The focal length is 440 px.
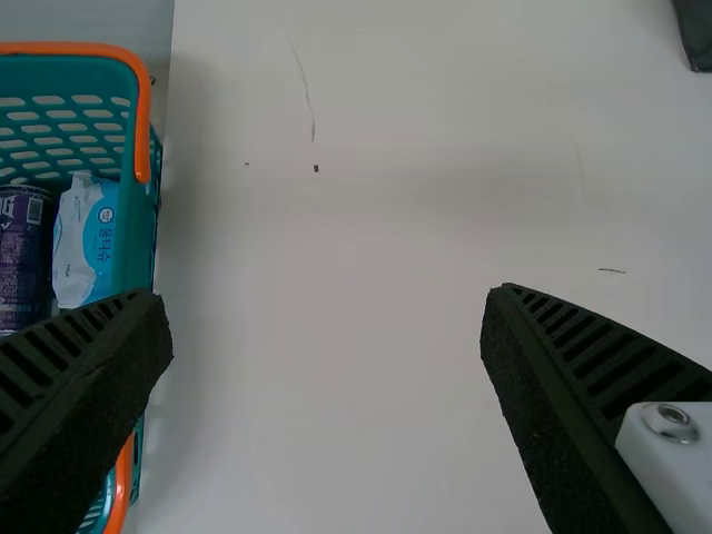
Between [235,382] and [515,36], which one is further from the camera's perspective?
[515,36]

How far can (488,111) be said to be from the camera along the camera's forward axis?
1.257 ft

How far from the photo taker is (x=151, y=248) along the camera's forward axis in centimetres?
32.5

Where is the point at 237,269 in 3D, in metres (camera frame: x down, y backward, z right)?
(0.008, -0.336, -0.092)

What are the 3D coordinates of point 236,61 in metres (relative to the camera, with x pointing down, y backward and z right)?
(-0.176, -0.383, -0.106)

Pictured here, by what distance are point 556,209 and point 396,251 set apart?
14.2 cm

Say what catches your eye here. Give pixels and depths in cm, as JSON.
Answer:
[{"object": "teal plastic basket", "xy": [136, 244], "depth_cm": 29.1}, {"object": "purple can", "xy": [22, 261], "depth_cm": 42.3}, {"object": "crinkled packet", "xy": [86, 239], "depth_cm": 45.1}]

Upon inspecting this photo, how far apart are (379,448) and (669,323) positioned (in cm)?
24.9

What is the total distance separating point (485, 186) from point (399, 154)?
0.077 meters

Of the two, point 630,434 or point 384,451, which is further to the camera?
point 384,451

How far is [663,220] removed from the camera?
0.365 meters

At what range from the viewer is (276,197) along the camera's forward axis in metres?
0.353

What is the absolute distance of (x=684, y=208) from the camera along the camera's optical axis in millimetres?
369

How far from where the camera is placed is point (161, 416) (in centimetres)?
30.6

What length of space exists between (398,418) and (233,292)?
155mm

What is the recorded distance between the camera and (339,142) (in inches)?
14.49

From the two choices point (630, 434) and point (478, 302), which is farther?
point (478, 302)

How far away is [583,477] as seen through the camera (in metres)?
0.065
